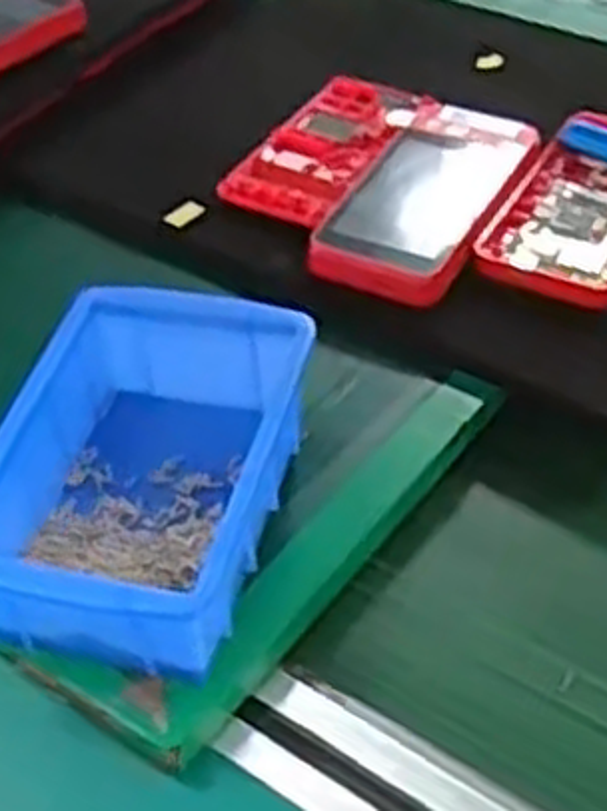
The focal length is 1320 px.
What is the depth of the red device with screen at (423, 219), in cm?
60.4
